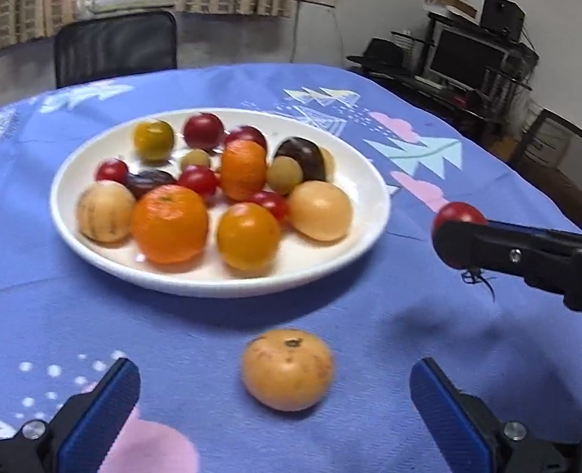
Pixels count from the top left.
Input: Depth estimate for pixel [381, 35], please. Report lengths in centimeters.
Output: 152.4 centimeters
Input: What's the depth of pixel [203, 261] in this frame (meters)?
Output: 0.198 meters
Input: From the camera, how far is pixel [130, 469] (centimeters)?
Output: 10.5 centimeters
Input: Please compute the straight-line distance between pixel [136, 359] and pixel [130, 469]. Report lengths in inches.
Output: 2.3 inches
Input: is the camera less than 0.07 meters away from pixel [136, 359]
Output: No
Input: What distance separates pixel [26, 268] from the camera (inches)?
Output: 6.8 inches
